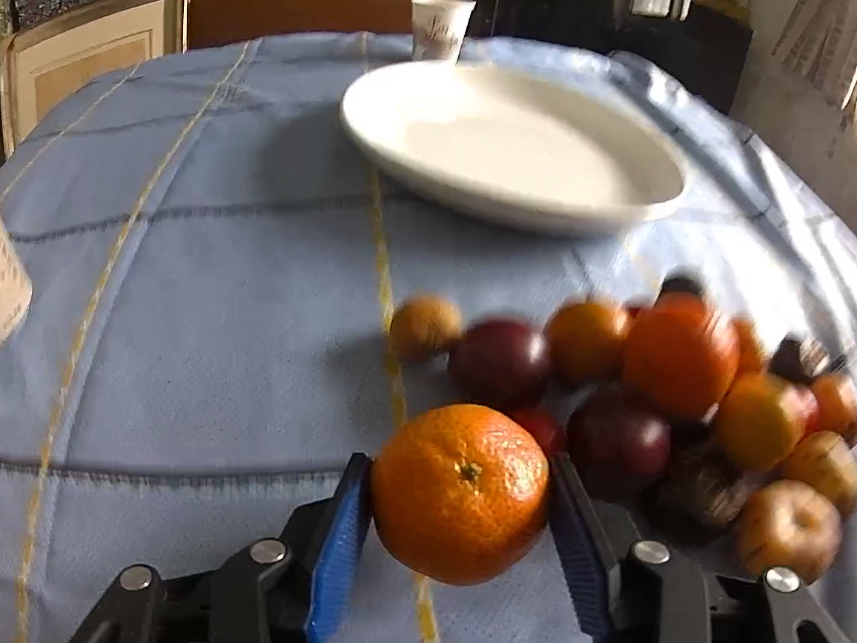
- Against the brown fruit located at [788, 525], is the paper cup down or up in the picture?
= up
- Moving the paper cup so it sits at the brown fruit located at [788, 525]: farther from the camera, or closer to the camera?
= closer
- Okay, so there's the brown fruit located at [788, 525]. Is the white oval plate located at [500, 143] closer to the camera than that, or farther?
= farther
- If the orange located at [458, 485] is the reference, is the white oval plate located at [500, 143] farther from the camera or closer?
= farther
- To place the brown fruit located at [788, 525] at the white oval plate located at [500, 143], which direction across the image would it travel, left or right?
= left
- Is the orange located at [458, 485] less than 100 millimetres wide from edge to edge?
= Yes
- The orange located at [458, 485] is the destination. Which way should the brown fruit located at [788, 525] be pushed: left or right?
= left
